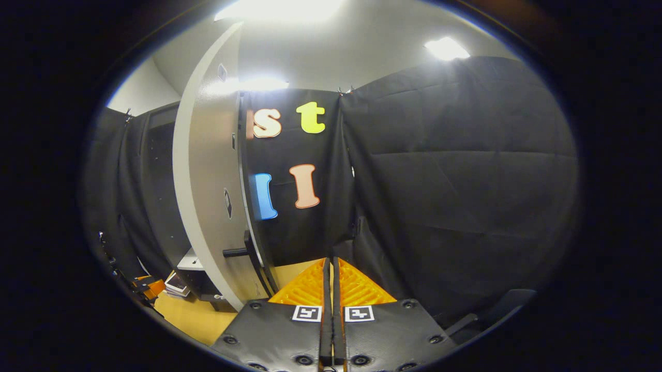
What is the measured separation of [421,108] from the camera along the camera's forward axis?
1.912 ft

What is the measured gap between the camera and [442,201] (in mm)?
554

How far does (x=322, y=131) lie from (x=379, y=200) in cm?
62.1

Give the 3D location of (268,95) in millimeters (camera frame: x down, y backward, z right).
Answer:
(-686, -838, -406)

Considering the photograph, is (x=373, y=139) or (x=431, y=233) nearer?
(x=431, y=233)

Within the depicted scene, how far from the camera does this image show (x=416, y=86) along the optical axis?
570 millimetres

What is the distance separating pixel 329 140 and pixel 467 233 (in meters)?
0.978

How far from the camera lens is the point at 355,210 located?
1064 mm

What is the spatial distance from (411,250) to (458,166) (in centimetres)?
48.0

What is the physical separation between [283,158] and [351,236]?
71.2cm

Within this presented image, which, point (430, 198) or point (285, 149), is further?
point (285, 149)

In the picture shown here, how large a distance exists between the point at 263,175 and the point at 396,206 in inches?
28.33

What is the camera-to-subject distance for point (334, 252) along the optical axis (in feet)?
3.461

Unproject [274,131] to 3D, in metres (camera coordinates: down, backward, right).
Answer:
(-0.395, -0.888, -0.342)

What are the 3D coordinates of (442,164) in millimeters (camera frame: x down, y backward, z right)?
(-114, -545, 442)

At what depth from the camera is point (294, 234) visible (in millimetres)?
970

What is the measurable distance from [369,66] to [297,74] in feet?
1.717

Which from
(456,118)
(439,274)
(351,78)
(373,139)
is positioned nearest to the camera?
(456,118)

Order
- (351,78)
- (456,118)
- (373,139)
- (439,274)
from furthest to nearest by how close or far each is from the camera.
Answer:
(351,78) → (373,139) → (439,274) → (456,118)

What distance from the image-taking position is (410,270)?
67.6cm

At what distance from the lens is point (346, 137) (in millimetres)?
1034

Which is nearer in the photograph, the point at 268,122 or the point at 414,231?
the point at 414,231

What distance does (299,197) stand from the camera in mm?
980
